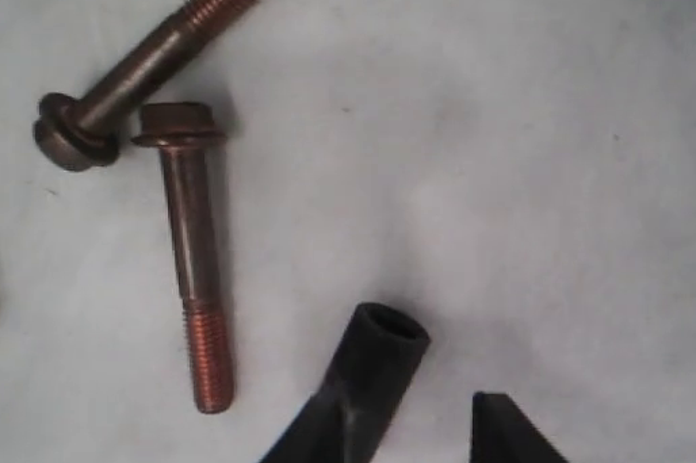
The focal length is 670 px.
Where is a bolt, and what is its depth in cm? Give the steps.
Position in the image: (180, 130)
Opposite edges: (170, 103), (231, 356)
Span in pixels = √((231 − 170)² + (356 − 103)²) = 260 px
True span ≈ 6.1 cm
Distance from the camera = focal length × true span / span in pixels = 670 × 6.1 / 260 = 15.7 cm
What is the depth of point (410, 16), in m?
0.14
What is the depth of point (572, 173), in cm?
13.4
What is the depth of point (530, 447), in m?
0.09
